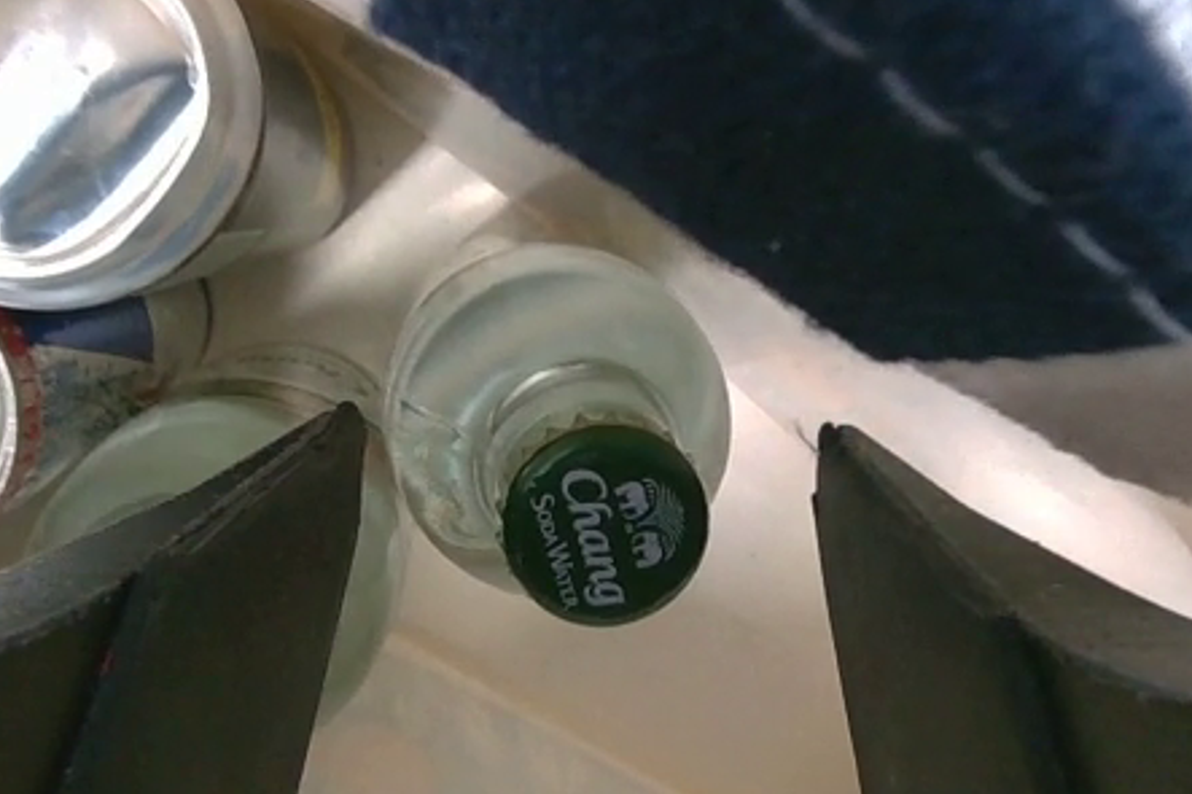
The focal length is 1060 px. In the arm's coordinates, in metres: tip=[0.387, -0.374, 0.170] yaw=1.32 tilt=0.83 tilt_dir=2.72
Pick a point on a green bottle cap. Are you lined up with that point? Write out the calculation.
Green bottle cap: at (606, 518)
Spot straight below the gripper: (586, 441)
Offset right in the picture ≈ 0.001 m
Offset up in the picture ≈ -0.006 m
Picture right, in the arm's axes = (cos(yaw), sin(yaw)) = (cos(1.32), sin(1.32)) = (0.248, 0.969)
Picture up, in the arm's axes = (-sin(yaw), cos(yaw)) = (-0.969, 0.248)
Move = offset right × picture right + offset up × picture up = 0.001 × (0.248, 0.969) + (-0.006) × (-0.969, 0.248) = (0.006, -0.001) m
Target = tip + move = (0.387, -0.374) + (0.006, -0.001) = (0.393, -0.375) m
Distance to move = √(0.006² + (-0.001)²) = 0.006 m
Lined up (within 0.02 m)? 0.006 < 0.02, so yes
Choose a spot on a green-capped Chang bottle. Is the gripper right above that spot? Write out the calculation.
Green-capped Chang bottle: at (558, 391)
Spot straight below the gripper: (586, 441)
Offset right in the picture ≈ -0.004 m
Offset up in the picture ≈ 0.007 m
Picture right, in the arm's axes = (cos(yaw), sin(yaw)) = (cos(1.32), sin(1.32)) = (0.248, 0.969)
Picture up, in the arm's axes = (-sin(yaw), cos(yaw)) = (-0.969, 0.248)
Move = offset right × picture right + offset up × picture up = -0.004 × (0.248, 0.969) + 0.007 × (-0.969, 0.248) = (-0.008, -0.002) m
Target = tip + move = (0.387, -0.374) + (-0.008, -0.002) = (0.379, -0.376) m
Distance to move = √((-0.008)² + (-0.002)²) = 0.008 m
Lined up (within 0.02 m)? 0.008 < 0.02, so yes
